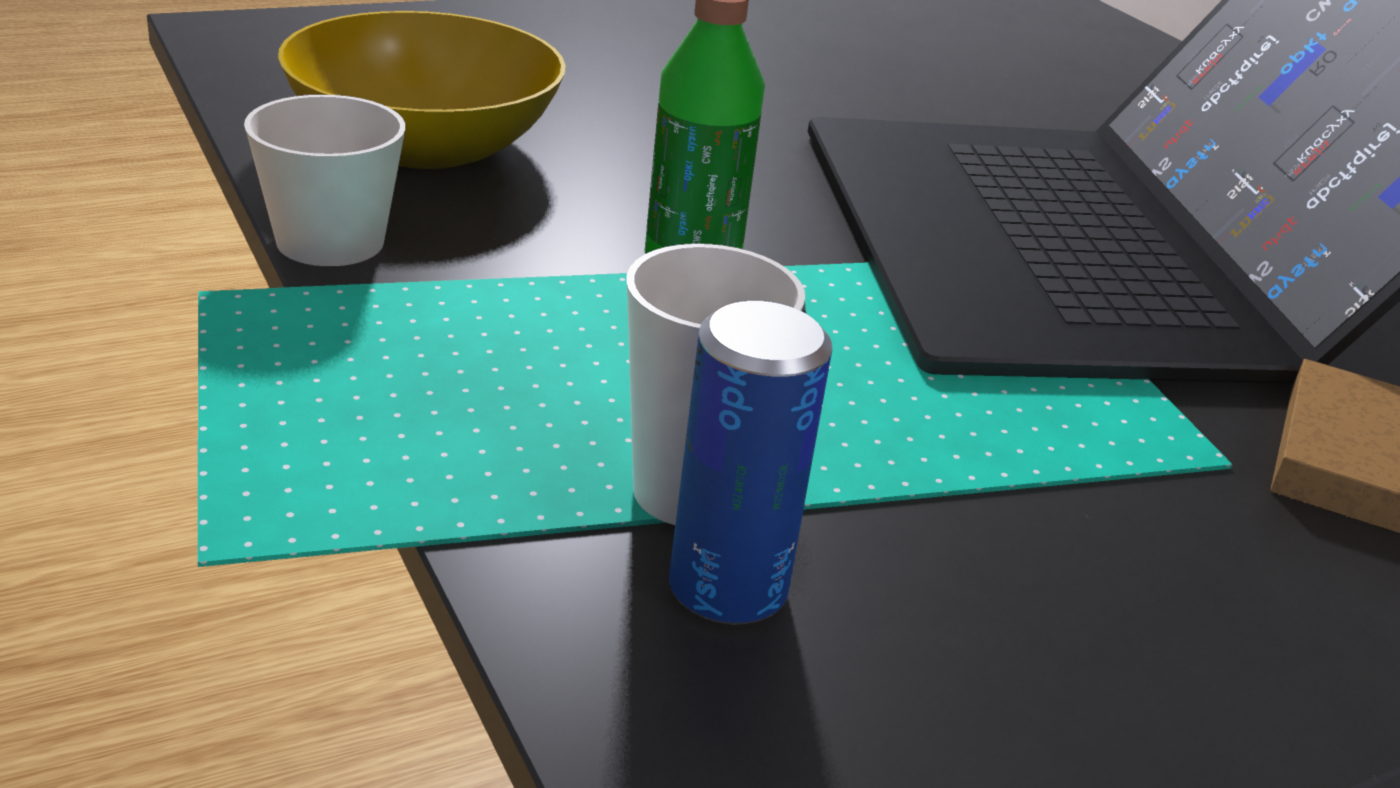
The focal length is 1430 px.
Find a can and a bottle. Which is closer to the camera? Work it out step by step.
Can: at (747, 459), depth ≈ 56.1 cm
Bottle: at (706, 133), depth ≈ 81.9 cm
Comparison: 56.1 < 81.9
Closer to the camera: can
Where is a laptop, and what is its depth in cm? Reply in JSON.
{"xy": [1152, 211], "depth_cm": 99.8}
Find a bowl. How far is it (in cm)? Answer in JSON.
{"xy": [431, 78], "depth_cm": 104.7}
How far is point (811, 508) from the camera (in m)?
0.689
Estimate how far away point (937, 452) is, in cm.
73.6
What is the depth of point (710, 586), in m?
0.598
